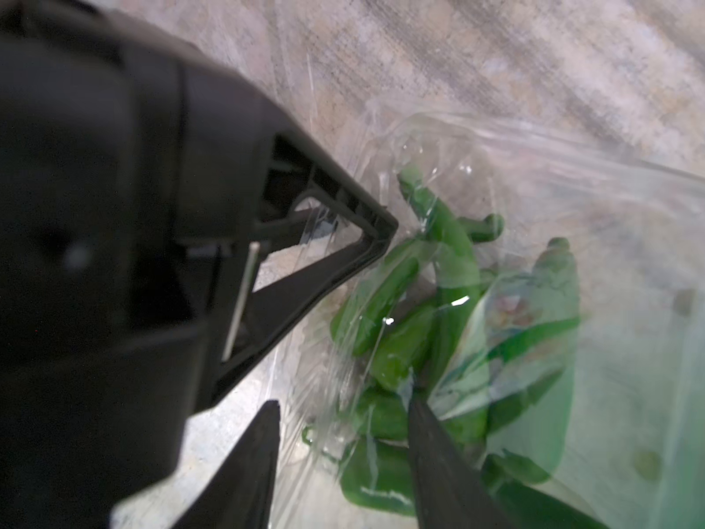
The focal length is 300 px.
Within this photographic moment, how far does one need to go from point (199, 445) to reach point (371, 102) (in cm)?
19.1

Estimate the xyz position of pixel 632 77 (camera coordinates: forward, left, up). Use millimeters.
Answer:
(176, -165, 103)

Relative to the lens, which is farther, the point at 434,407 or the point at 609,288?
the point at 609,288

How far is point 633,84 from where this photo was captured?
0.176m

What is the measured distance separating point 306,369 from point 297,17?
0.180 meters

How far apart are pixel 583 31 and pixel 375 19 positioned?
4.88 inches

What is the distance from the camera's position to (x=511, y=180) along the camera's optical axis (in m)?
0.167

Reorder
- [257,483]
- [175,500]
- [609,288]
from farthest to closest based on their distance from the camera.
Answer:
[609,288] > [175,500] > [257,483]

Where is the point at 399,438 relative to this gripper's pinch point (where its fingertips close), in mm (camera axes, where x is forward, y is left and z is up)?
(21, -21, -15)

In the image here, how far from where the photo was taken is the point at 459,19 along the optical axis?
0.169 m

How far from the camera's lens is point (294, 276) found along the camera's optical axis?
3.69 inches

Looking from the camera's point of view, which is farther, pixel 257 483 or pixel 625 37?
pixel 625 37

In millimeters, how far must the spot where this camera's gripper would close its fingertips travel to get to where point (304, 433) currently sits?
66

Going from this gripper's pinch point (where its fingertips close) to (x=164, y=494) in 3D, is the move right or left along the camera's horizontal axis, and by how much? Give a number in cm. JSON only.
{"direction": "left", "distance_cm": 9.1}

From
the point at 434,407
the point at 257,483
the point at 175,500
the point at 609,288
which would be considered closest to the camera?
the point at 257,483

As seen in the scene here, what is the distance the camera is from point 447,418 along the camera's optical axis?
4.38 inches

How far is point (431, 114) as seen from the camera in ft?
0.541

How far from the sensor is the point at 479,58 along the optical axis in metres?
0.169

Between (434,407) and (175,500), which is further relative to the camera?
(175,500)

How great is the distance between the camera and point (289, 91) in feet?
0.520

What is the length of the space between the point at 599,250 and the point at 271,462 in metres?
0.191

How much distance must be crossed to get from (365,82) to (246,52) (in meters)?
0.067

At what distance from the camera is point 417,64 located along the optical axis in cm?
16.5

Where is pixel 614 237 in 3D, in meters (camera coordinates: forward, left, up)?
(0.170, -0.146, 0.014)

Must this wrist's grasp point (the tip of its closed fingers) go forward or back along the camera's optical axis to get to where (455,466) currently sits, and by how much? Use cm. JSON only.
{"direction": "back", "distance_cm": 2.7}

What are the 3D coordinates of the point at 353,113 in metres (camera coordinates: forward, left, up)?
(0.161, 0.000, 0.078)

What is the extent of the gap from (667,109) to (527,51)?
3.50 inches
